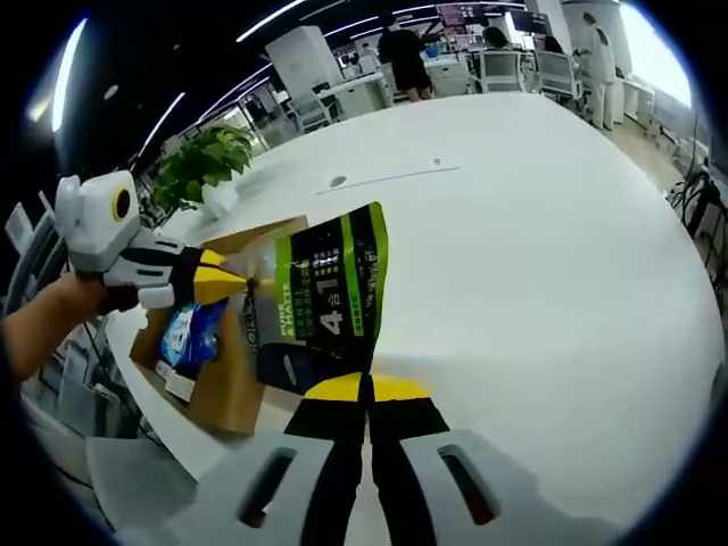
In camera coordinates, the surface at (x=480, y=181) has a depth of 32.9 centimeters.
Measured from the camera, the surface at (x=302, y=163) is 67.9 centimeters away.
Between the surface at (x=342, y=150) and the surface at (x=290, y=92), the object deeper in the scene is the surface at (x=290, y=92).
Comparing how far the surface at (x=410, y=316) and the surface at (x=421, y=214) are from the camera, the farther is the surface at (x=421, y=214).
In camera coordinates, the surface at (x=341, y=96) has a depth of 245.6 centimeters.
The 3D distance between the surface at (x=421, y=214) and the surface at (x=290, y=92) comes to 563.5 centimeters.
